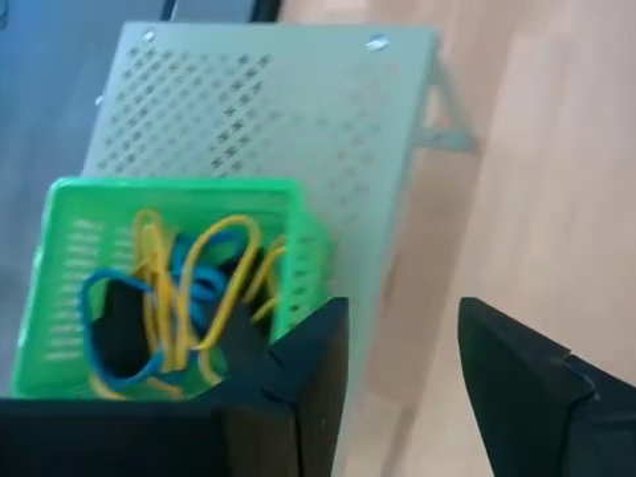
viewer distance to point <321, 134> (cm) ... 23
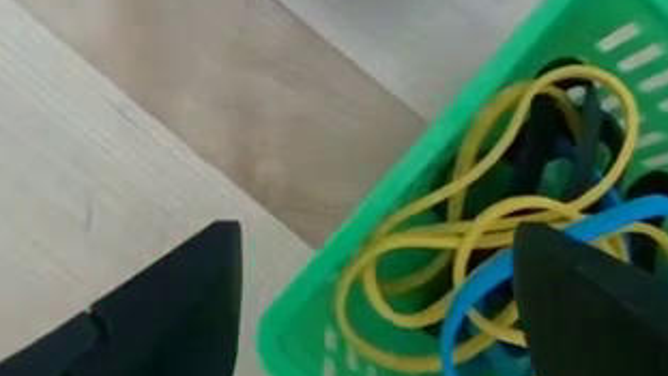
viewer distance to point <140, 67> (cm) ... 19
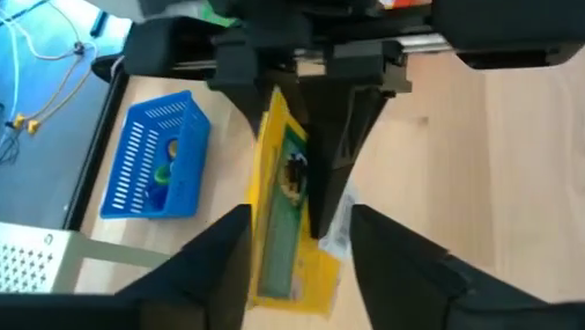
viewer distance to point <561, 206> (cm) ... 28
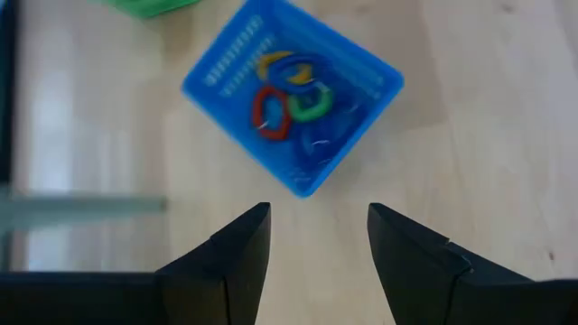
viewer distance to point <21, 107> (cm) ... 40
